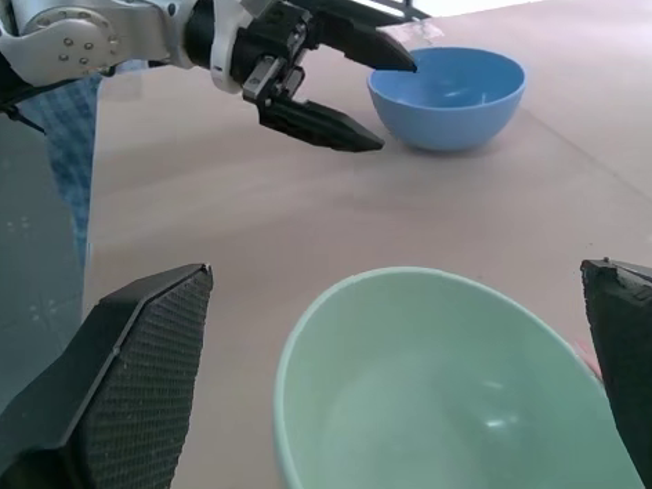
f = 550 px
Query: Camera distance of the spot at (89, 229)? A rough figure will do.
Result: 40 centimetres
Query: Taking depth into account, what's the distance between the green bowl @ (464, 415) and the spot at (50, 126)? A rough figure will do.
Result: 86 centimetres
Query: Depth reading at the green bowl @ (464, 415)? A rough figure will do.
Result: 23 centimetres
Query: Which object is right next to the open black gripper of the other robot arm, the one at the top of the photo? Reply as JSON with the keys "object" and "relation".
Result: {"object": "blue bowl", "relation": "next to the other arm's gripper"}
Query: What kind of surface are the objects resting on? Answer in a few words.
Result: A plain, light pinkish-beige tabletop
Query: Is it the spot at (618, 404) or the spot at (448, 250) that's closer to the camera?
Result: the spot at (618, 404)
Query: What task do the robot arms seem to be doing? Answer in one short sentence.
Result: Two robot arms seem to be reaching for bowls to pick them up or move them.
